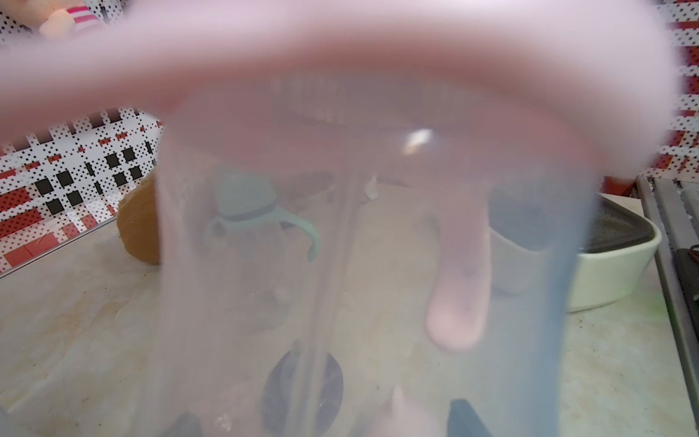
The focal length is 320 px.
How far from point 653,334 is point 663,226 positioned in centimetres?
21.3

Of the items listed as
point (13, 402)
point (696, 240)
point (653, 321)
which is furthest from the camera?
point (696, 240)

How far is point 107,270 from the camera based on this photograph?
39.8 centimetres

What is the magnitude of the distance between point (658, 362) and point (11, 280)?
0.71 m

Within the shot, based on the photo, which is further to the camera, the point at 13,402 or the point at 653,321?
the point at 653,321

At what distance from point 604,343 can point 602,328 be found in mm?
17

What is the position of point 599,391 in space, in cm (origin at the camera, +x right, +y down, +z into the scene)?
(19.1, 12.6, 26.0)

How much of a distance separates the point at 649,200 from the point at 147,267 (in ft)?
2.30

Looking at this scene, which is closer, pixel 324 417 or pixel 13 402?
pixel 324 417

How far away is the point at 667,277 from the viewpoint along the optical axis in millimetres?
362

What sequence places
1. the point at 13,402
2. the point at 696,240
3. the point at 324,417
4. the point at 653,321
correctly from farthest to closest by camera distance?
the point at 696,240
the point at 653,321
the point at 13,402
the point at 324,417

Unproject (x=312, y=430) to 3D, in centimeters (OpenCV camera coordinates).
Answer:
(-2.6, 13.6, 21.2)

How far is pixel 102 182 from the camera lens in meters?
0.54

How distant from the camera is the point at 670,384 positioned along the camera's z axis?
26.6cm

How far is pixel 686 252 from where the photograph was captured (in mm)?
383

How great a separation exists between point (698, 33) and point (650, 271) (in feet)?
1.06

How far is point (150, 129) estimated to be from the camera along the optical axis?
60.2 centimetres

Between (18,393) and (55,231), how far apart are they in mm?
329

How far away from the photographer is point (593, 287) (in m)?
0.31

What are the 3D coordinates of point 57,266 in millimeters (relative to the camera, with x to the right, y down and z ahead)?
(-403, 62, 405)

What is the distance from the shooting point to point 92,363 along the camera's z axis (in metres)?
0.28

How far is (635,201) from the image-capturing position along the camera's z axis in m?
0.51
